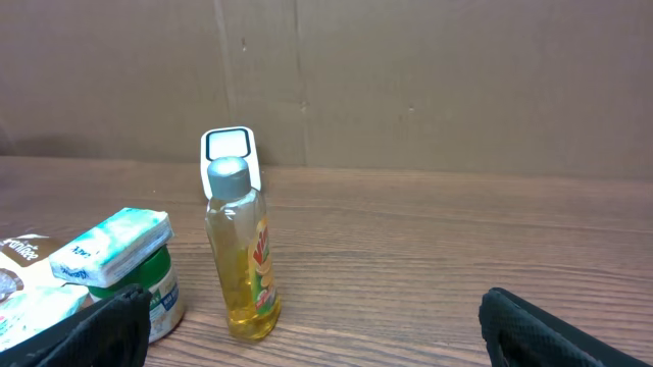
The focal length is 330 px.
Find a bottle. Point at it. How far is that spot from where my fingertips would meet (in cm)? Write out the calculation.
Where the fingertips would meet: at (322, 303), depth ≈ 9.5 cm
Bottle: at (237, 218), depth ≈ 25.1 cm
Ahead = object depth − fingertip depth = 25.1 − 9.5 = 15.6 cm
Right of the fingertips ≈ -6.5 cm
Down from the fingertips ≈ -0.7 cm
Distance = √(ahead² + right² + down²) = √(15.6² + (-6.5)² + (-0.7)²) = 16.9 cm
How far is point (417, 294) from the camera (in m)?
0.34
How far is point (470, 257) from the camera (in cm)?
38.7
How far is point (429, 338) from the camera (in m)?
0.29
